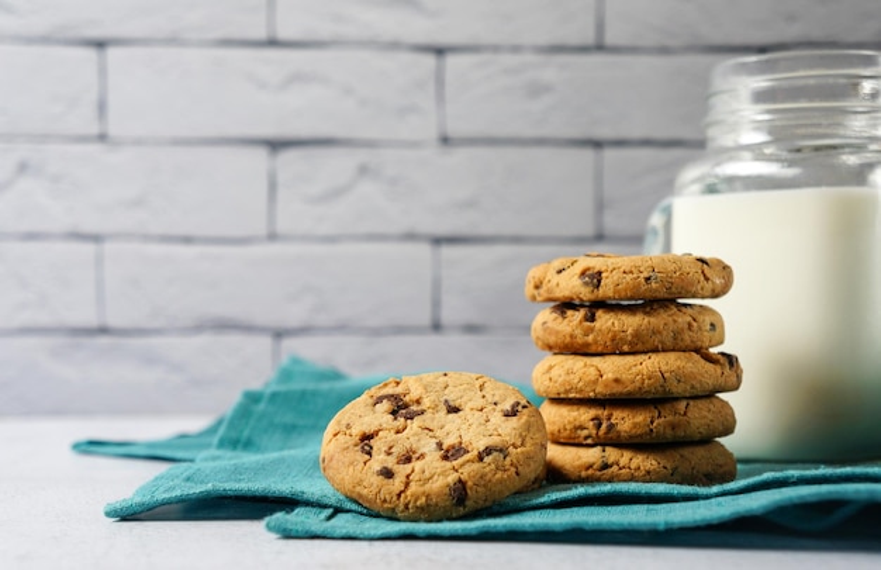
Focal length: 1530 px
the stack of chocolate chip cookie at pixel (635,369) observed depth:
438 mm.
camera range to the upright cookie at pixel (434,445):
425 mm.
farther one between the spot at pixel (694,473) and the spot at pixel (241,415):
The spot at pixel (241,415).
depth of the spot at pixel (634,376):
437 mm.
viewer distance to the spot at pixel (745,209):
495 mm.
